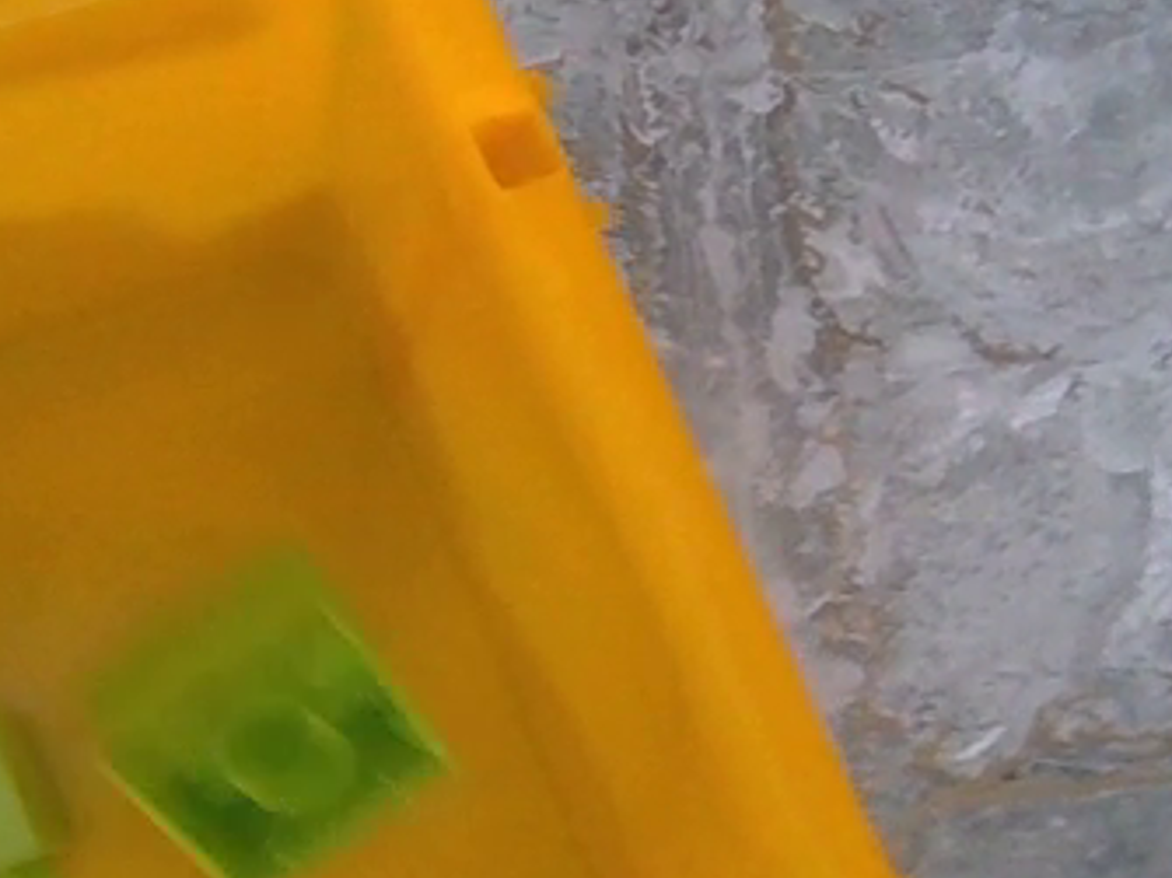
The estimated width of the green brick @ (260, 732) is 0.03 m.
